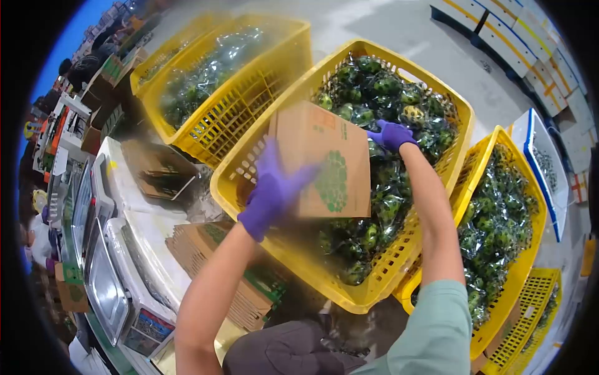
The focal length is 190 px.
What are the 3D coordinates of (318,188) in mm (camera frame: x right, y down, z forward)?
(11, -4, 305)

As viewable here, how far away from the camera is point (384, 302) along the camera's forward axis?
0.571m

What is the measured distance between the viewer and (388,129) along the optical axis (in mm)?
403

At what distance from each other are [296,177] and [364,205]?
0.559ft

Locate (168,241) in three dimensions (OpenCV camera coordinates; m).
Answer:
(-0.390, 0.136, 0.405)

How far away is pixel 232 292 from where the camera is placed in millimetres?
225

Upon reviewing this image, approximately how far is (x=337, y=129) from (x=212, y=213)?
21.82 inches

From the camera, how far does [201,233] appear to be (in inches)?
18.24

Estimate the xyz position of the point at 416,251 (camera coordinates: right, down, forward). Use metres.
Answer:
(0.191, 0.109, 0.301)

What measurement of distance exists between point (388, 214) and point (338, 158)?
0.190 meters

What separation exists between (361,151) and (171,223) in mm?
663

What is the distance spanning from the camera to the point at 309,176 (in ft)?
0.926

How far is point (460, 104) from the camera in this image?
0.374 metres

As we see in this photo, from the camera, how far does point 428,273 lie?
0.203 meters

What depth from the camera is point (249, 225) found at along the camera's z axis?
23.7 cm

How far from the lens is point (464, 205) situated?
316mm
